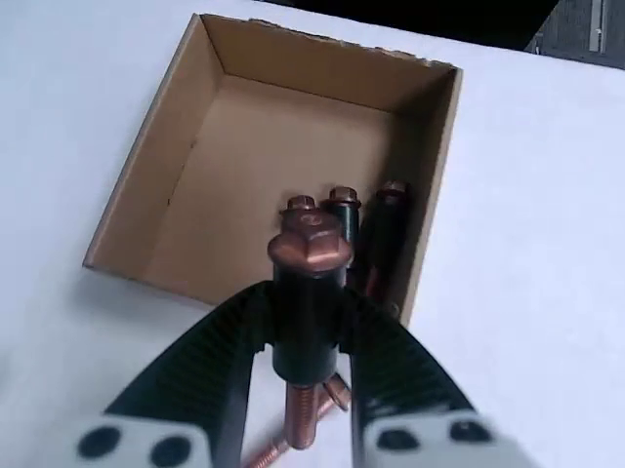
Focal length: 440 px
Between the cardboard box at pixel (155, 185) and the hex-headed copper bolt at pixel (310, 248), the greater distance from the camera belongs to the cardboard box.
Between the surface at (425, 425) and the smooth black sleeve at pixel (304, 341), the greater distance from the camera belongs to the smooth black sleeve at pixel (304, 341).
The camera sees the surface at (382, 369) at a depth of 9.7cm.
